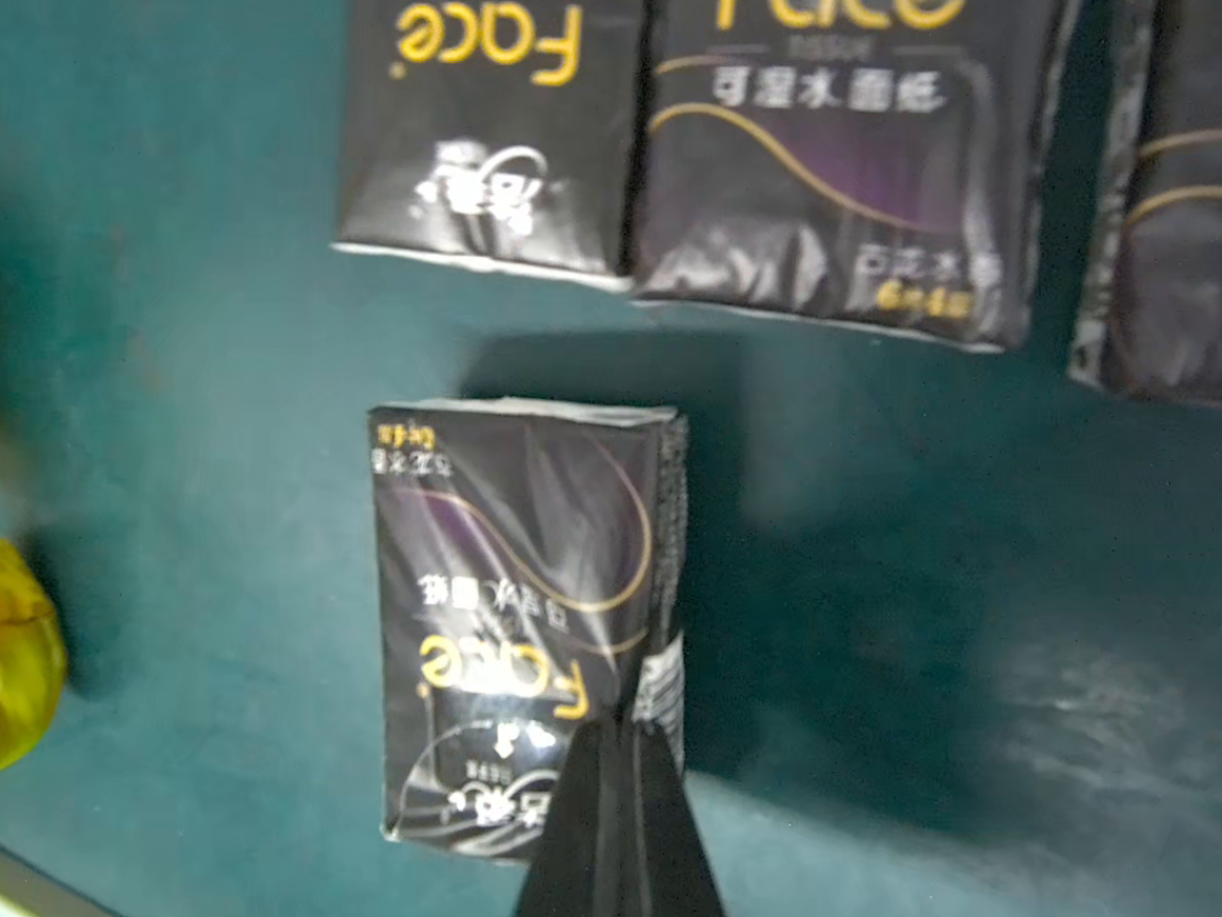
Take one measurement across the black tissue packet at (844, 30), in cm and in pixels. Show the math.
True size ≈ 4.3 cm
Edges: (665, 13), (1062, 51)
Size in the image = √((1062 − 665)² + (51 − 13)²) = 399 px
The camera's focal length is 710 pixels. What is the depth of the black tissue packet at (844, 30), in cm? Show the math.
Depth = focal length × true size / size in the image = 710 × 4.3 / 399 = 7.7 cm
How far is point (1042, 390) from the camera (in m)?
0.098
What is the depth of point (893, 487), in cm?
10.5
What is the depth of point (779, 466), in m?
0.110
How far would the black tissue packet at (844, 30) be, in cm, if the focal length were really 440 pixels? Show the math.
Depth = focal length × true size / size in the image = 440 × 4.3 / 399 = 4.7 cm
